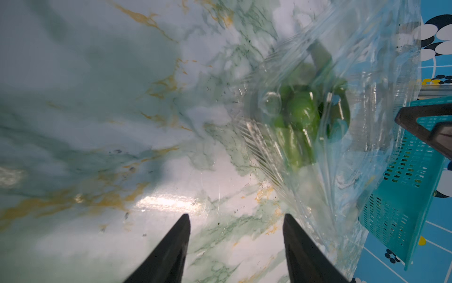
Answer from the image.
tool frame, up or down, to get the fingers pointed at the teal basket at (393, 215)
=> Down.
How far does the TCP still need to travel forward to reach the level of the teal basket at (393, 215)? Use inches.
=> 5.5 inches.
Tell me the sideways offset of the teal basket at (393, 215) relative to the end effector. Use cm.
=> Right: 30.5 centimetres.
